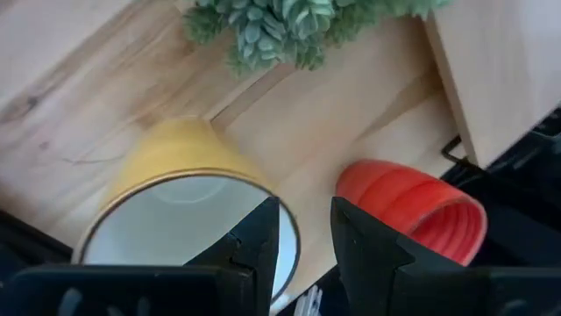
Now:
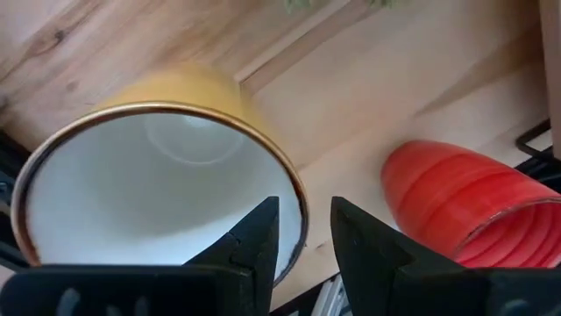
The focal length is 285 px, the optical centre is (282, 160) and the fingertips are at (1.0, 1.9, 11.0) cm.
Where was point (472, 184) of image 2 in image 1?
[405, 194]
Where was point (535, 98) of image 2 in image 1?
[448, 117]
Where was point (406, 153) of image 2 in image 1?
[354, 171]
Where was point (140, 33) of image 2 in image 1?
[110, 93]
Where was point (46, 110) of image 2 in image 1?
[20, 168]
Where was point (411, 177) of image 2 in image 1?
[359, 191]
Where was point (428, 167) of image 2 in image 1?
[371, 182]
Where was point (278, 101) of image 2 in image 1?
[241, 137]
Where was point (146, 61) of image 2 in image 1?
[118, 115]
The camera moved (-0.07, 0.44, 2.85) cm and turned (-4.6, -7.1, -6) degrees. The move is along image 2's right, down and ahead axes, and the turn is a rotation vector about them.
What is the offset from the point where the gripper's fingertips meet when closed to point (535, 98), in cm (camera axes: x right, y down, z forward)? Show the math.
In image 1: (448, 117)
Lens distortion: small
Without the rotation = (448, 117) rotated by (4.6, 7.1, 6) degrees = (507, 110)
Parallax in x = 507 - 535 = -28 px
Pixels from centre = 507 - 282 = 225 px
Depth = (focal length * move right - pixels from centre * move ahead) / parallax = (285 * (-0.07) - 225 * 2.85) / (-28) = (-19.95 - 641.25) / (-28) = -661.2 / (-28) = 23.6 cm
Right of the camera: about 21.2 cm
Down from the camera: about -5.2 cm
From the fingertips = (right, down, depth) - fingertips = (21.2, -5.2, 23.6) - (1.0, 1.9, 11.0) = (20.2, -7.1, 12.6) cm
Between the fingers? no
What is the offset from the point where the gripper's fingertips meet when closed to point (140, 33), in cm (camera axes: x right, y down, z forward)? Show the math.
In image 1: (110, 93)
Lens distortion: small
Without the rotation = (110, 93) rotated by (4.6, 7.1, 6) degrees = (160, 58)
Parallax in y = 58 - 33 = 25 px
Pixels from centre = 58 - 160 = -102 px
Depth = (focal length * move down - pixels from centre * move ahead) / parallax = (285 * 0.44 - (-102) * 2.85) / 25 = (125.4 - (-290.7)) / 25 = 416.1 / 25 = 16.6 cm
Right of the camera: about -8.4 cm
Down from the camera: about -7.5 cm
From the fingertips = (right, down, depth) - fingertips = (-8.4, -7.5, 16.6) - (1.0, 1.9, 11.0) = (-9.4, -9.4, 5.6) cm
Between the fingers? no
